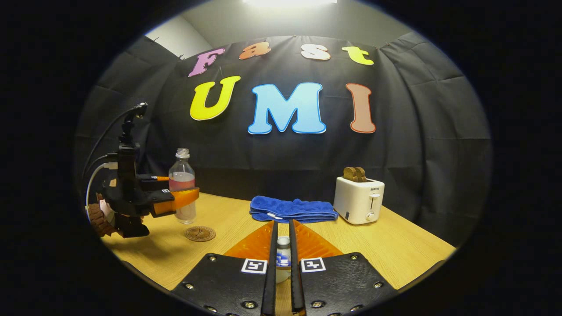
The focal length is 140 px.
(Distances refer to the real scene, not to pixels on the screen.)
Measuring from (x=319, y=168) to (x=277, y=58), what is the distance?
83.8 centimetres

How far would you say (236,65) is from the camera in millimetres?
705

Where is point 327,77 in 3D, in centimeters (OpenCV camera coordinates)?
(26.1, -54.6, 63.3)

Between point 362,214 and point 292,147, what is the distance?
0.439m

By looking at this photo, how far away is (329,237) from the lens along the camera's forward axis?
13.21 inches

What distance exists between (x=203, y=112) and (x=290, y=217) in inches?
29.78

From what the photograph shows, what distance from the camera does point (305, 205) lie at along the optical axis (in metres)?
0.555

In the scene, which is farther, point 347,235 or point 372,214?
point 372,214

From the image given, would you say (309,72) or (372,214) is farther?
(309,72)

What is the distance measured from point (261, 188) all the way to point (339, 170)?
0.387 metres

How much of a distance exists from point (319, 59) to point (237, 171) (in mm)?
939

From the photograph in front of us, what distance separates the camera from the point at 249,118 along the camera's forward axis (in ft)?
2.201

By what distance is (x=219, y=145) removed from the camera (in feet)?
2.255

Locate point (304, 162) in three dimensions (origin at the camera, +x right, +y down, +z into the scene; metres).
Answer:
(0.104, 0.002, 0.637)

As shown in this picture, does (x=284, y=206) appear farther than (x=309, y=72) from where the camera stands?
No

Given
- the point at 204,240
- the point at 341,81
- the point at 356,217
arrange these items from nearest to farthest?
1. the point at 204,240
2. the point at 356,217
3. the point at 341,81

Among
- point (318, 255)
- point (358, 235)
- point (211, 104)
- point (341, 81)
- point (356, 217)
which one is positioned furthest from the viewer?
point (211, 104)

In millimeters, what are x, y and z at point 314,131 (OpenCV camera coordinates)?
(151, -164, 622)

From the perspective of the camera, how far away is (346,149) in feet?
2.037

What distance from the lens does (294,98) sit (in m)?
0.642

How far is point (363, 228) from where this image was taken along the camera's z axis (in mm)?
359

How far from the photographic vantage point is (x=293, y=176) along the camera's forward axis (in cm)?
64.3

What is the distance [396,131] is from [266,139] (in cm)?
70.9
